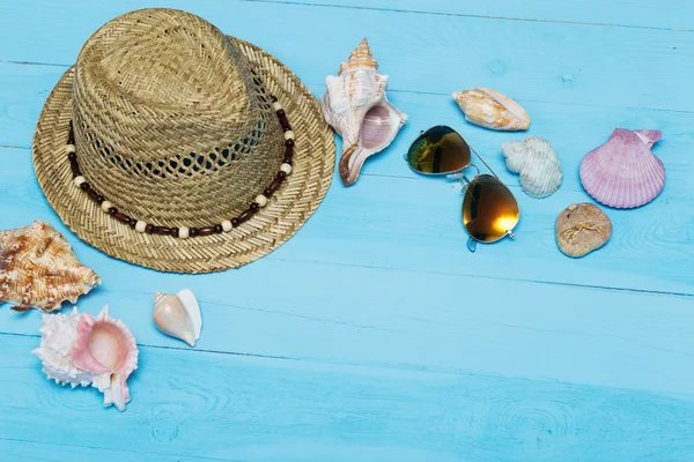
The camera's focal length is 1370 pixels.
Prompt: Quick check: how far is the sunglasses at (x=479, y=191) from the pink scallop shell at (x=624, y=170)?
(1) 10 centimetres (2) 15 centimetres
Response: 2

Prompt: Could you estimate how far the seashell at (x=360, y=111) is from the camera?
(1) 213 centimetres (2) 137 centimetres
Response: 2

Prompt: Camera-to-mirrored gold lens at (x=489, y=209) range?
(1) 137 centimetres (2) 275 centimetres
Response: 1

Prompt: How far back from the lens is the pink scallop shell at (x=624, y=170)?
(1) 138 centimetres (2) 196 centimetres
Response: 1

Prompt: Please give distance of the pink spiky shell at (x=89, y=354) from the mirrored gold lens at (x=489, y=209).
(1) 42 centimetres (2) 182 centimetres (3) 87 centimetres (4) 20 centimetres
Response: 1

